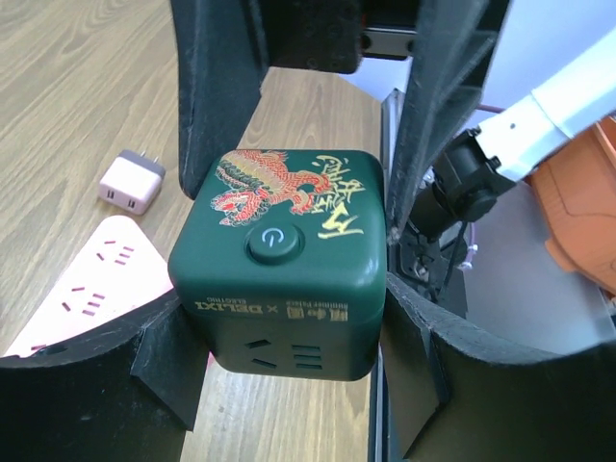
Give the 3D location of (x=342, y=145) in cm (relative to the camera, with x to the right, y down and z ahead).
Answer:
(4.6, -13.2, 55.0)

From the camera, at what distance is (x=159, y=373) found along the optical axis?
9.2 centimetres

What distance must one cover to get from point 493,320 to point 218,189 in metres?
0.50

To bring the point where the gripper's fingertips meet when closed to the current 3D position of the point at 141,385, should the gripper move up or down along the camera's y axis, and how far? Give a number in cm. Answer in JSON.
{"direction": "down", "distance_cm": 1.7}

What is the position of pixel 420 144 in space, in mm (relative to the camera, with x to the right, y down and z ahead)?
(29, -24, 99)

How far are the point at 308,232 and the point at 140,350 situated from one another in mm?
47

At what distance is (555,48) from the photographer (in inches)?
24.22

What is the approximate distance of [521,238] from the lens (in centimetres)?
67.4

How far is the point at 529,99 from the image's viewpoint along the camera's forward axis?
381mm

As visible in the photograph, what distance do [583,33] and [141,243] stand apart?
0.72 m

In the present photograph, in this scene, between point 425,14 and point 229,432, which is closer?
point 425,14

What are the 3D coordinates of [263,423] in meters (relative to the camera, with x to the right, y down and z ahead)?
(-0.037, 0.147, 0.295)

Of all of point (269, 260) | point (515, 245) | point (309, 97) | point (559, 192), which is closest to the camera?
point (269, 260)

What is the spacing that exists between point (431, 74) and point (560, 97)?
0.35 metres

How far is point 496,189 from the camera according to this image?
419mm

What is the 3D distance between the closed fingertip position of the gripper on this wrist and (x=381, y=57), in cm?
10.0

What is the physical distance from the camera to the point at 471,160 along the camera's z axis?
0.42m

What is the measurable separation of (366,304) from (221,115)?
0.08 meters

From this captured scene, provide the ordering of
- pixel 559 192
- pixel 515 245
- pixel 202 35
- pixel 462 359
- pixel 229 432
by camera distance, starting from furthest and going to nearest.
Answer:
pixel 559 192
pixel 515 245
pixel 229 432
pixel 202 35
pixel 462 359

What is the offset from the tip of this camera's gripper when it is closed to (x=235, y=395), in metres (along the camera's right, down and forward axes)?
(-0.054, 0.109, 0.146)

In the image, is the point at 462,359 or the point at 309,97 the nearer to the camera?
the point at 462,359

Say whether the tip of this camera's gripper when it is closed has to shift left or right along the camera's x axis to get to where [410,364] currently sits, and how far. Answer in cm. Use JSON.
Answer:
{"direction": "right", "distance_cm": 3.1}

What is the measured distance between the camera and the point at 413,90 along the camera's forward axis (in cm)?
9.7

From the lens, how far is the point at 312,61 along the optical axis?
0.16 meters

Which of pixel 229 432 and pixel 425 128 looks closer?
pixel 425 128

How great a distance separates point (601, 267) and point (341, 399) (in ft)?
1.85

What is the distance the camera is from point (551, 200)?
72.9 centimetres
